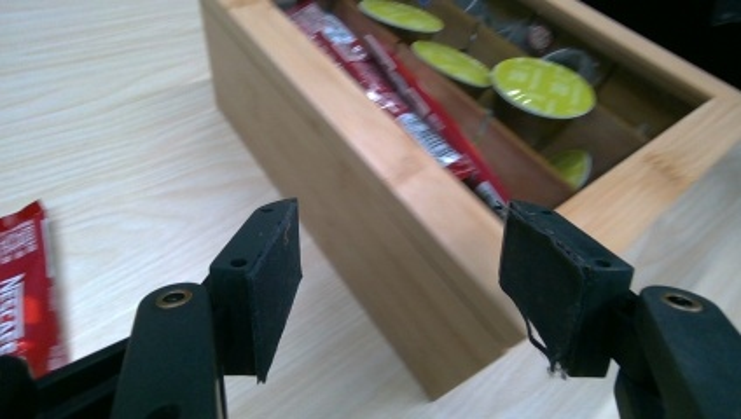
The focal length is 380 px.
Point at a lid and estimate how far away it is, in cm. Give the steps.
Position in the image: (544, 88)
Endpoints: (491, 71), (592, 105)
Apparent size = sqrt((592 - 491)^2 + (105 - 71)^2) = 107 px
Real size: about 5.4 cm
Depth = focal length * real size / apparent size = 380 * 5.4 / 107 = 19.2 cm
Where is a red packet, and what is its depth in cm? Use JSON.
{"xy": [32, 343], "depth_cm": 15.3}
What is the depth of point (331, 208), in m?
0.176
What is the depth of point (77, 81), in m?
0.257
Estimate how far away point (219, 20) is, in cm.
19.8
